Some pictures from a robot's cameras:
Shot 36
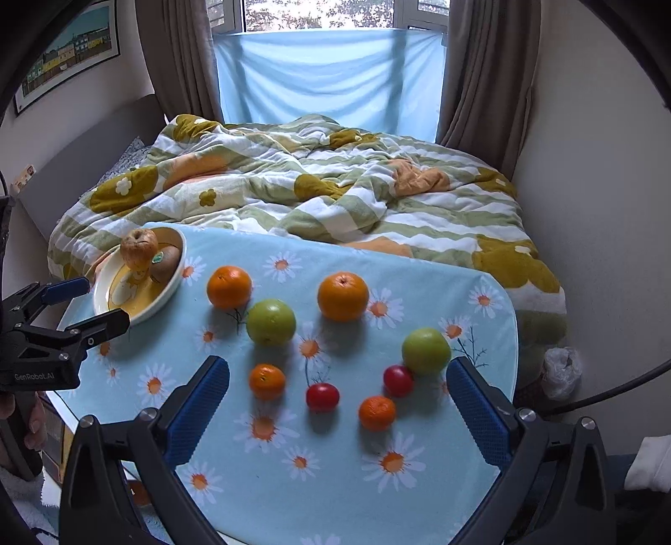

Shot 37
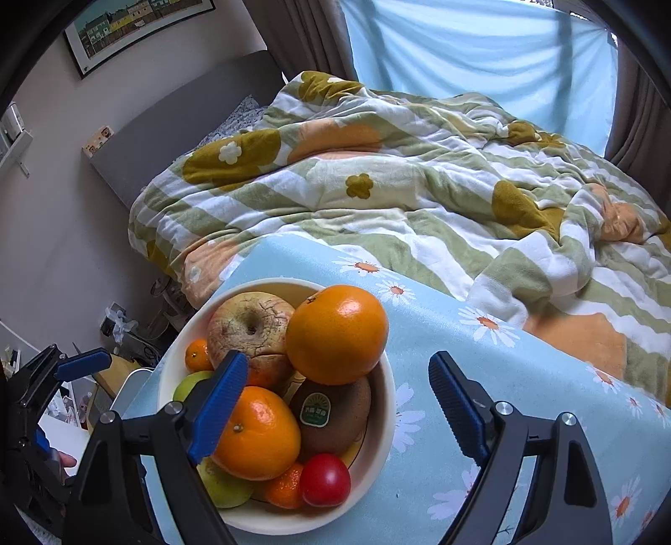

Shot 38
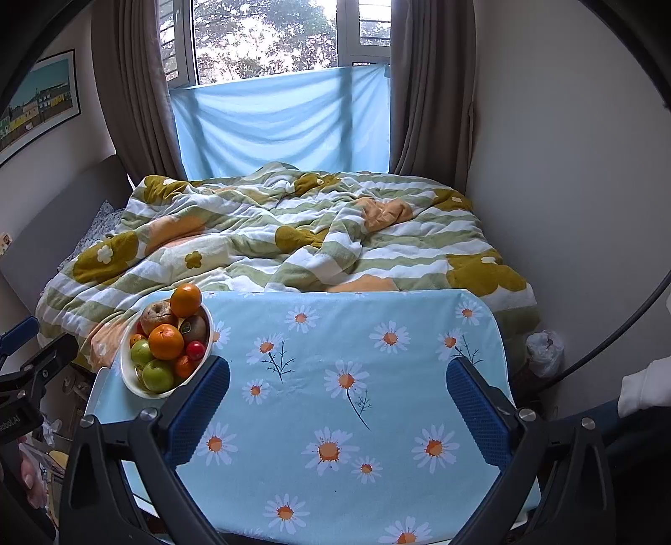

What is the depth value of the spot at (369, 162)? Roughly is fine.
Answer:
1451 mm
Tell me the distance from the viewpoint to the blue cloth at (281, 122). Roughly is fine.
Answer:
1254 mm
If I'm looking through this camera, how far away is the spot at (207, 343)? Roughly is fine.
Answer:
361 mm
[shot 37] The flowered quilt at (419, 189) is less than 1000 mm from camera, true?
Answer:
yep
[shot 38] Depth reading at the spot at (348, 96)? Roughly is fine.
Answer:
1156 mm
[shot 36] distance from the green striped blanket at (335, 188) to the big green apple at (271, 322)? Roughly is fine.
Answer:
620 mm
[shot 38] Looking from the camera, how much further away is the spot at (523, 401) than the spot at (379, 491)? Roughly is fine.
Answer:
419 mm
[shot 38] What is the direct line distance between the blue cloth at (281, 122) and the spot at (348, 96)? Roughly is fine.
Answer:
418 mm
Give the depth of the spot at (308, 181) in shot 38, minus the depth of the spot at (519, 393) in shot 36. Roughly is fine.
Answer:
577 mm
